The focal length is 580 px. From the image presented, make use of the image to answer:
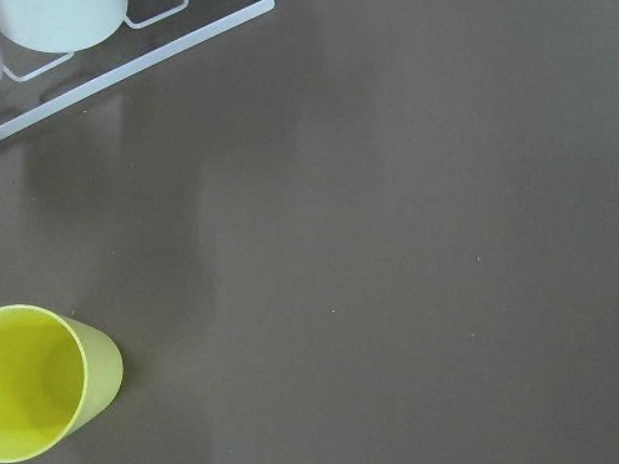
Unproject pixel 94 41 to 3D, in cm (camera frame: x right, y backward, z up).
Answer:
(-12.1, -32.8, 10.7)

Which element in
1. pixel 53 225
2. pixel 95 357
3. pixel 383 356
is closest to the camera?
pixel 95 357

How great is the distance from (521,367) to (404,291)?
0.087 meters

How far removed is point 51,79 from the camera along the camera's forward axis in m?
0.413

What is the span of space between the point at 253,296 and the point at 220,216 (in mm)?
59

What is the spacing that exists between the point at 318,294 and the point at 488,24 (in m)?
0.228

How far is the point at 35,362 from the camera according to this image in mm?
364

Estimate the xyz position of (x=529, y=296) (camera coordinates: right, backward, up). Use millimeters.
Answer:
(143, -374, -42)

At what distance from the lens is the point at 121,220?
394 mm

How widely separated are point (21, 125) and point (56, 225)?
76 mm

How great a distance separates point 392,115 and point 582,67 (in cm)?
13.9

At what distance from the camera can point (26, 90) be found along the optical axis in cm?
41.3

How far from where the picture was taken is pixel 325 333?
0.375m

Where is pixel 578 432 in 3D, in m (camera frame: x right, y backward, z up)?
(0.167, -0.358, -0.124)

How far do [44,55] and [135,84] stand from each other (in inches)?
2.73

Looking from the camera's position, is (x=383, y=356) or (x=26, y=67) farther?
(x=26, y=67)

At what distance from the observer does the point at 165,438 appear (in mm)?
367

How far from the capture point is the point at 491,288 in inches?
14.79

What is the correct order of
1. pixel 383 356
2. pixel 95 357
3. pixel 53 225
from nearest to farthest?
1. pixel 95 357
2. pixel 383 356
3. pixel 53 225

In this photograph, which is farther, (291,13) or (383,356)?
(291,13)

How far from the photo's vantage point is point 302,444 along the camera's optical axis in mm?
363

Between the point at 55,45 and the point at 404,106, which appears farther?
the point at 404,106

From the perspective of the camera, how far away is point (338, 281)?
14.98 inches
